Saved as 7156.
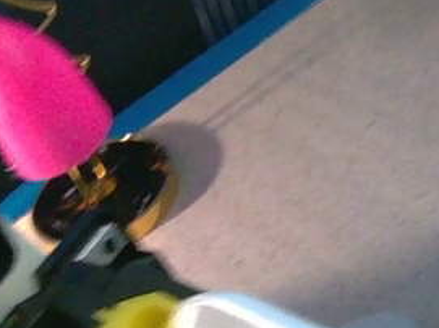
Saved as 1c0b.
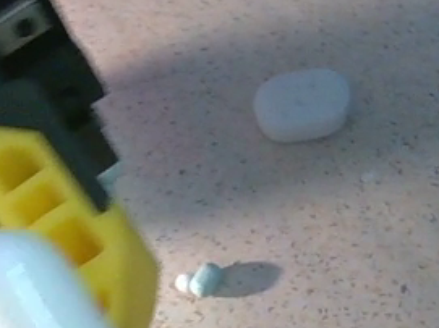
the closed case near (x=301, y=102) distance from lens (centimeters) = 38.9
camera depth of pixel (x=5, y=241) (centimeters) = 11.5
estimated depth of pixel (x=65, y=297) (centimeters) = 11.1
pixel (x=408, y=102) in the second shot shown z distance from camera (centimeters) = 40.4
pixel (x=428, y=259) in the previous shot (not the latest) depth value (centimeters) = 46.9
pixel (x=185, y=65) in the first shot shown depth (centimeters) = 82.1
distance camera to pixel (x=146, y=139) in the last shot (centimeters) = 43.1
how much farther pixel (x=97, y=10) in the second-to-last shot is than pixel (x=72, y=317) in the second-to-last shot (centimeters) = 54.7
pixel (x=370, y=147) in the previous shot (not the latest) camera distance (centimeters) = 58.1
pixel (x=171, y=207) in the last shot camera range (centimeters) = 40.4
